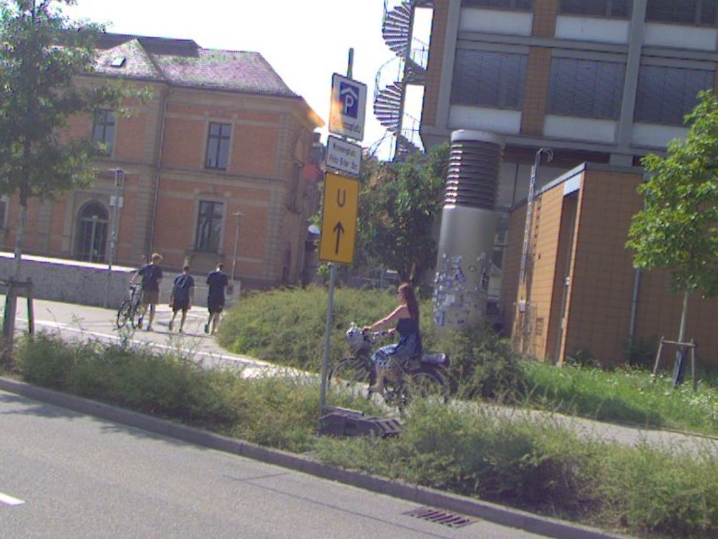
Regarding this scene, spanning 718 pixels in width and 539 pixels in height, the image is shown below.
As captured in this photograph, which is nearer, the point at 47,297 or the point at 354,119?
the point at 354,119

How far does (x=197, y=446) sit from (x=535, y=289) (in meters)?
19.5

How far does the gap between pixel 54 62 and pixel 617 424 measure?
9361 mm

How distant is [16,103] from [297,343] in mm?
6479

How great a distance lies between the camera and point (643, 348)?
2109cm

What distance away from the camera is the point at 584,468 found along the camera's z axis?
764 cm

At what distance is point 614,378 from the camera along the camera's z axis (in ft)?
59.6

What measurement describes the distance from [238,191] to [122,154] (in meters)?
6.48

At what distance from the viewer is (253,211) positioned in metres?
47.3

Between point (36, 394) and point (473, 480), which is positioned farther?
point (36, 394)

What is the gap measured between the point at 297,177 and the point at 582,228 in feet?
99.1

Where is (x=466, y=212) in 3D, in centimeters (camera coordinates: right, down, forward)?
(182, -91, 1509)

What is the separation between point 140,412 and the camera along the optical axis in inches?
385

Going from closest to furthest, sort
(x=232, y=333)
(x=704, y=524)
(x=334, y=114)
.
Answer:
(x=704, y=524) → (x=334, y=114) → (x=232, y=333)

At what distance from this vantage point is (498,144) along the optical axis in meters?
15.2

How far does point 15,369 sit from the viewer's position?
36.6 feet

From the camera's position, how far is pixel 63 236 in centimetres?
4790

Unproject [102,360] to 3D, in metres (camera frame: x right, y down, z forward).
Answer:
(-3.28, 1.13, 11.41)

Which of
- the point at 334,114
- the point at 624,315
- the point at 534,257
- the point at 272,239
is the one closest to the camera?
the point at 334,114

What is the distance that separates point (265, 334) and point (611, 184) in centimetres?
949

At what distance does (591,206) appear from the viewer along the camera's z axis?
2152cm

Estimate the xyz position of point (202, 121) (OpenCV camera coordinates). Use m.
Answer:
(-8.31, -7.51, 47.92)

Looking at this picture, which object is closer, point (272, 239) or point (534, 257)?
point (534, 257)
